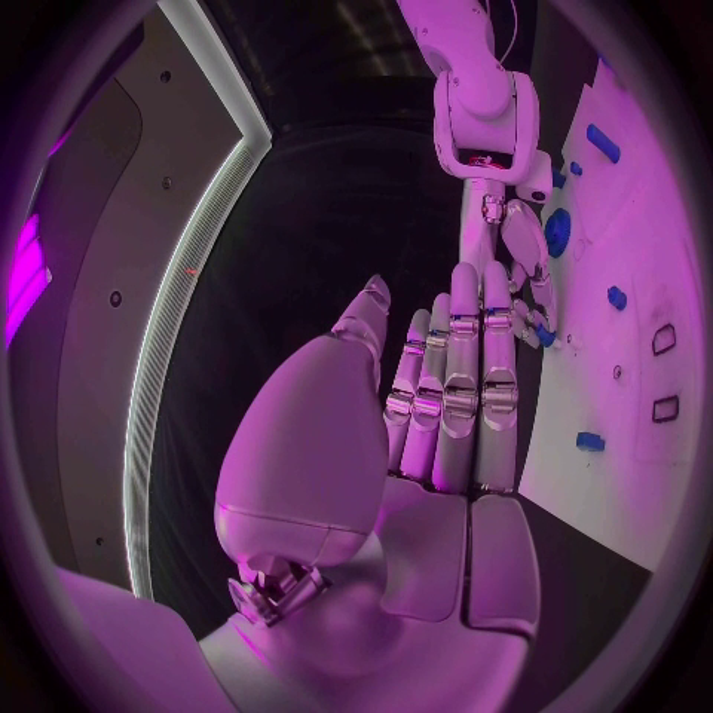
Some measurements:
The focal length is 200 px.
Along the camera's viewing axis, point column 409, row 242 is 597 mm out.
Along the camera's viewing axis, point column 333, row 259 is 654 mm out.
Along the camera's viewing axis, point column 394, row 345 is 560 mm out.
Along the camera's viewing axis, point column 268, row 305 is 693 mm out.
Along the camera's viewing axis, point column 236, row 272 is 775 mm out.
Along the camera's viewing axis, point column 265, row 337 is 673 mm out.
